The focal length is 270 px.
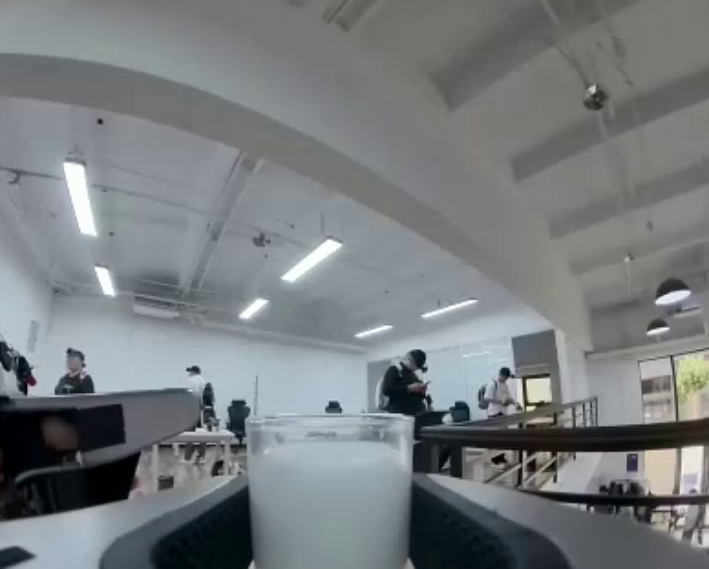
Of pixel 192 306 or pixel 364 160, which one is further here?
pixel 192 306

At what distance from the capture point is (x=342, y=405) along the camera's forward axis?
23.516 feet

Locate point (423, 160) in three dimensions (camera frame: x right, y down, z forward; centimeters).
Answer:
(42.9, -78.4, 171.3)

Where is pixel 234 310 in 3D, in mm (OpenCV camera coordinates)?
(-2772, 530, 6045)

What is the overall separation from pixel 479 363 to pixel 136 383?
746.0cm

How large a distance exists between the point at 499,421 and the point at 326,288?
16.551ft

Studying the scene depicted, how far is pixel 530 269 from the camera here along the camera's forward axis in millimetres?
2757

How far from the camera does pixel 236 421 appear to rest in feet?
16.90

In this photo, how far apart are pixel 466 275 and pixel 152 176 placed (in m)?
5.76

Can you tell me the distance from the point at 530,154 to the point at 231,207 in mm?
3742

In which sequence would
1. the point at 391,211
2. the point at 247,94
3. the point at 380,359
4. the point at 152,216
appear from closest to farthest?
1. the point at 247,94
2. the point at 391,211
3. the point at 152,216
4. the point at 380,359

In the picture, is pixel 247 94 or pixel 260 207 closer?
pixel 247 94

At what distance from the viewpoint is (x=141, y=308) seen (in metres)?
4.70

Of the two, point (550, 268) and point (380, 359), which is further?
point (380, 359)

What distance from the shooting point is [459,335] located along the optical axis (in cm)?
623.4

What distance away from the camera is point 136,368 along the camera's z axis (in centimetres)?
459.9

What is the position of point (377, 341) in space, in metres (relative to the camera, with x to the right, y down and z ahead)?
(0.678, 1.620, 7.867)

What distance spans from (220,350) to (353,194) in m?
5.69

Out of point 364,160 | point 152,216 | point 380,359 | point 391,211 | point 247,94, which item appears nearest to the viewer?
point 247,94

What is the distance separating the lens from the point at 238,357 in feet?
19.67

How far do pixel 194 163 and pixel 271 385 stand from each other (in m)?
5.20

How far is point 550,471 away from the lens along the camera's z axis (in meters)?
2.41

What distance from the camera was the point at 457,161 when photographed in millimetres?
2134
